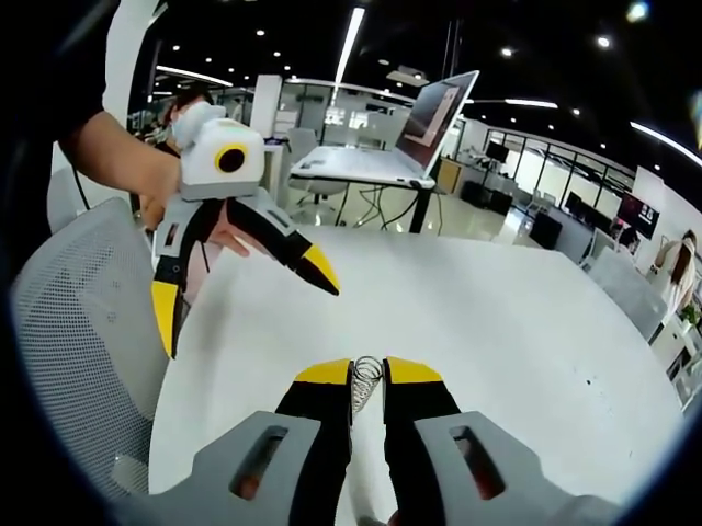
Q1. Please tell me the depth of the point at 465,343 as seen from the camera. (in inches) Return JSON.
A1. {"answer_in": 11.1}

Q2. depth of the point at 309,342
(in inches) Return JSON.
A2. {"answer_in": 9.8}

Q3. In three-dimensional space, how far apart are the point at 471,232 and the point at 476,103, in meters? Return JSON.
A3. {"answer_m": 3.979}

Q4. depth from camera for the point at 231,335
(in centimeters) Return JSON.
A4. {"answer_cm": 22.9}

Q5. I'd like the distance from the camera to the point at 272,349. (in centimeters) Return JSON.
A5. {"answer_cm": 22.8}

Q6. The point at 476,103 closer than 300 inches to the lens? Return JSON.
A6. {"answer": true}

